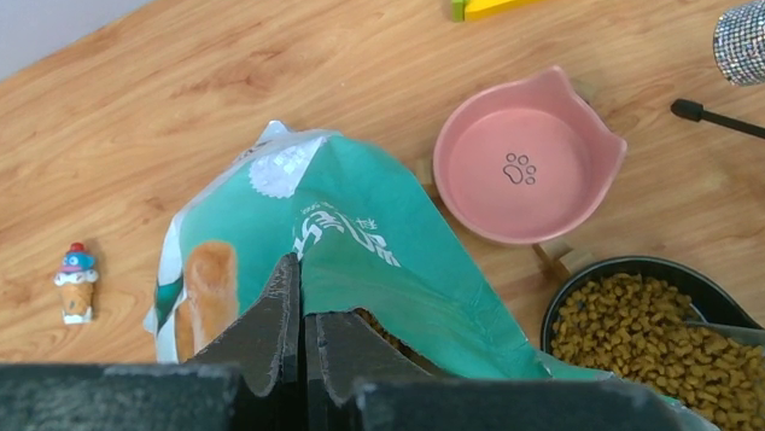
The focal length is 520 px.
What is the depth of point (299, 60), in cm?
52.4
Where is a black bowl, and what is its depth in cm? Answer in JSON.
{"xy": [714, 306], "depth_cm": 33.9}
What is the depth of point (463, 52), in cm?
47.6
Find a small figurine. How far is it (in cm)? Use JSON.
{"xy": [75, 279], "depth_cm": 50.4}
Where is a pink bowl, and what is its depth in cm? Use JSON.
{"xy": [526, 152], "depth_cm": 41.6}
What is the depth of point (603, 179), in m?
0.369
